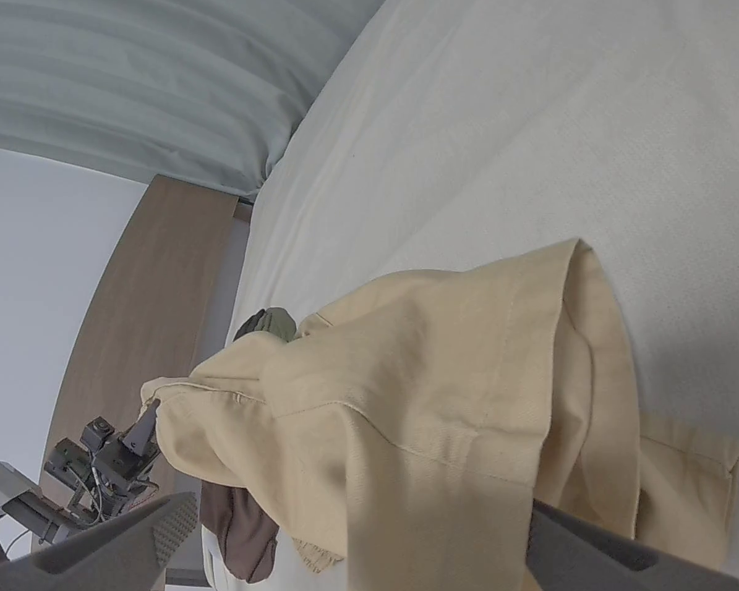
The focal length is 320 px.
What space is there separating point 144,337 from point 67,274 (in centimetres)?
42.8

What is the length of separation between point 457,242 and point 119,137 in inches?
58.28

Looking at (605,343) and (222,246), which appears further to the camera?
(222,246)

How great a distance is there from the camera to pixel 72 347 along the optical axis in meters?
0.775

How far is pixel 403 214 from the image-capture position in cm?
32.4

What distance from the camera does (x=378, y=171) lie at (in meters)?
0.407

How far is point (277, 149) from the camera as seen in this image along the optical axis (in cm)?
121.4

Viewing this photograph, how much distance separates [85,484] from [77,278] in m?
0.976

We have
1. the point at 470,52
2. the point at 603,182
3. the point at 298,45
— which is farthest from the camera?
the point at 298,45

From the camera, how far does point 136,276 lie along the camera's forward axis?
3.146ft

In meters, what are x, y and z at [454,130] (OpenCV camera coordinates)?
(0.082, -0.158, 0.291)

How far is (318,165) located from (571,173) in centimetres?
58.1

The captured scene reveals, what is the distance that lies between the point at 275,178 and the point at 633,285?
3.954ft

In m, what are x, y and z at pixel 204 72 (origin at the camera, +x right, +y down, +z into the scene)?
(-0.550, -0.795, 0.922)

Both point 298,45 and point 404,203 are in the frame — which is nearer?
point 404,203

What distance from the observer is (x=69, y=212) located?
3.177 feet

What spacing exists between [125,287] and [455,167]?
1108mm

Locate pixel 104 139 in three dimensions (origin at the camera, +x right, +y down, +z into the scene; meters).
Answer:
(-1.063, -0.682, 1.012)

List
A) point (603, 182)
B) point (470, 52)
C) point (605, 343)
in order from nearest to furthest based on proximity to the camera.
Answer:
1. point (605, 343)
2. point (603, 182)
3. point (470, 52)

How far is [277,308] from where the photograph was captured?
0.583m

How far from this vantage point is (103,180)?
3.659 feet

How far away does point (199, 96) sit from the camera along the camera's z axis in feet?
3.269
